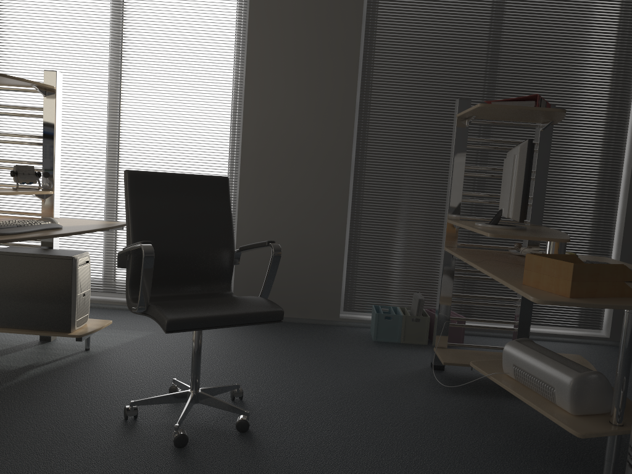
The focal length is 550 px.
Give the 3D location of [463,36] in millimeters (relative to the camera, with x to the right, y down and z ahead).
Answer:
(1056, -1435, 3910)

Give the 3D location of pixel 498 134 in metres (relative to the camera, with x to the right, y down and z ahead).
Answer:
(1.32, -0.75, 3.97)

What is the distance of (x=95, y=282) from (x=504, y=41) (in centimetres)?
348

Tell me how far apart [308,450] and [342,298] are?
6.83 ft

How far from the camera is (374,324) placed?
3723 millimetres

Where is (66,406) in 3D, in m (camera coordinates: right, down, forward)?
(-1.09, 0.74, 2.39)

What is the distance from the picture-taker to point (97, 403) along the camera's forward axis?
2441 mm

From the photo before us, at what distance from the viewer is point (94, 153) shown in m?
4.15

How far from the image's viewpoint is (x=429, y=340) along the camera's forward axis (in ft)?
12.6

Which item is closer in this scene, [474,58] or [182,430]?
[182,430]

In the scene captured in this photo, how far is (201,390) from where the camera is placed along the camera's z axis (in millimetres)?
2385

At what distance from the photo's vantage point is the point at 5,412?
7.54ft

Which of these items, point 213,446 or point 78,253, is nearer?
point 213,446

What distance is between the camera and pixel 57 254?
296cm

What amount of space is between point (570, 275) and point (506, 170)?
1.03 metres

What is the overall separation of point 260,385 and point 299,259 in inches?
54.2

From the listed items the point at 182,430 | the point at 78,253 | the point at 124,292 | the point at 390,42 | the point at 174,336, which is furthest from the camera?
the point at 124,292

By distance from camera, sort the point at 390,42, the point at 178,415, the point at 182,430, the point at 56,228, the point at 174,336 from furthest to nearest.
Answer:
the point at 390,42 → the point at 174,336 → the point at 56,228 → the point at 178,415 → the point at 182,430

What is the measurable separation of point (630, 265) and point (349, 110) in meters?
2.04

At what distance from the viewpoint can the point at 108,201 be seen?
4079 millimetres

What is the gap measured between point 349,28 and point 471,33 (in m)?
0.87

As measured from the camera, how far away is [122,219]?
407 centimetres

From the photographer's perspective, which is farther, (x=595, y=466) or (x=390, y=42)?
(x=390, y=42)
